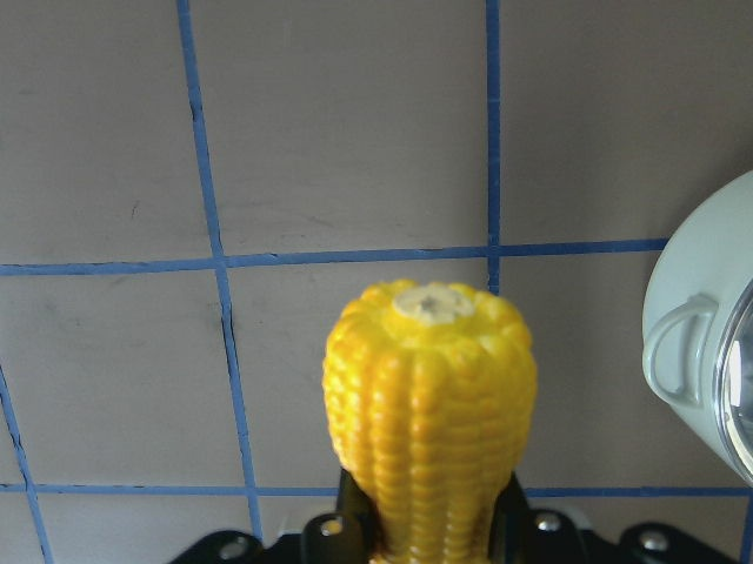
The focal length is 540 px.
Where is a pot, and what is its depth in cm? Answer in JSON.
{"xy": [699, 294], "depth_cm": 35.4}
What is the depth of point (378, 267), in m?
0.473
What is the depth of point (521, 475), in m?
0.517
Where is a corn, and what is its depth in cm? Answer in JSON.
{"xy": [430, 381], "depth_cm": 10.7}
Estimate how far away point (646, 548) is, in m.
0.102
